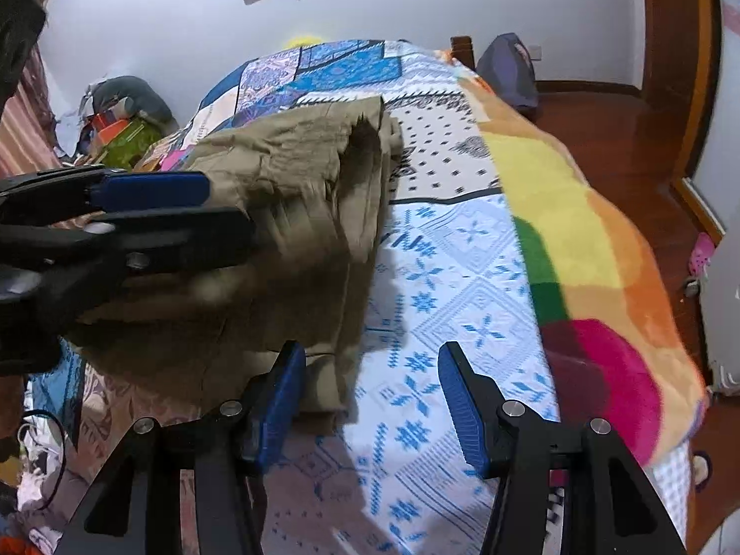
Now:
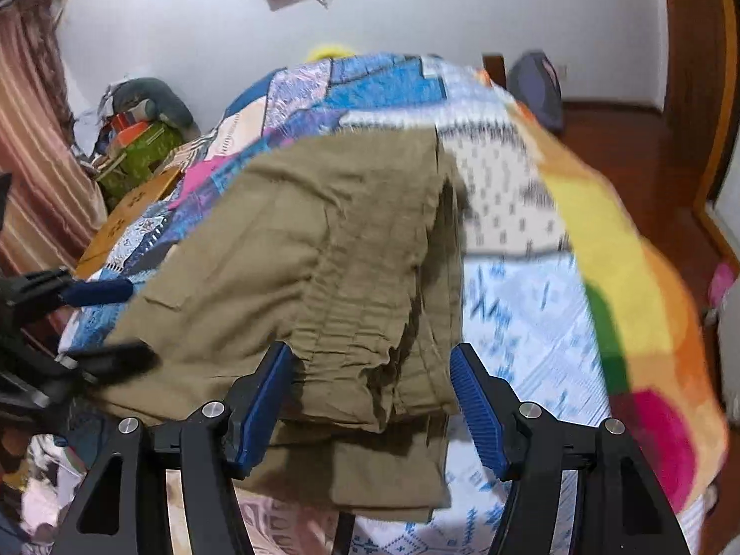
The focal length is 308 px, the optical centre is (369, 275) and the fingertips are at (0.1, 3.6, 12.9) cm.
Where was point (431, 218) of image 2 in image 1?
[343, 144]
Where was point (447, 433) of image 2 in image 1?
[363, 345]
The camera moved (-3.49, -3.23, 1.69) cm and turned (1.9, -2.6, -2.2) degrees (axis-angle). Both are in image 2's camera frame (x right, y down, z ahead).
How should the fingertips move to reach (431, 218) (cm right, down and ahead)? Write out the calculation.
Same point in image 1: (343, 144)
Lens distortion: small
With the camera's turn undone = (343, 144) rotated by (-1.9, 2.6, 2.2) degrees = (362, 156)
Disparity in x = 362 - 431 = -69 px
Pixels from centre = 362 - 369 = -7 px
Depth = (focal length * move right - pixels from centre * move ahead) / disparity = (308 * (-3.49) - (-7) * 1.69) / (-69) = (-1074.92 - (-11.83)) / (-69) = -1063.09 / (-69) = 15.4 cm
Right of the camera = (x - centre x) * depth / focal length = (431 - 369) * 15.4 / 308 = 3.1 cm
Down from the camera = (y - centre y) * depth / focal length = (218 - 275) * 15.4 / 308 = -2.9 cm
From the fingertips = (right, down, depth) - fingertips = (3.1, -2.9, 15.4) - (0.1, 3.6, 12.9) = (3.0, -6.5, 2.5) cm
Is that point where the fingertips would close? no
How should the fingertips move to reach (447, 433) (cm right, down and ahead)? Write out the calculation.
Same point in image 1: (363, 345)
Lens distortion: too large to triangulate
Estimated depth: about 12.6 cm
Right of the camera: about 3.6 cm
Down from the camera: about 7.3 cm
From the fingertips = (right, down, depth) - fingertips = (3.6, 7.3, 12.6) - (0.1, 3.6, 12.9) = (3.5, 3.7, -0.3) cm
Is that point where the fingertips would close? no
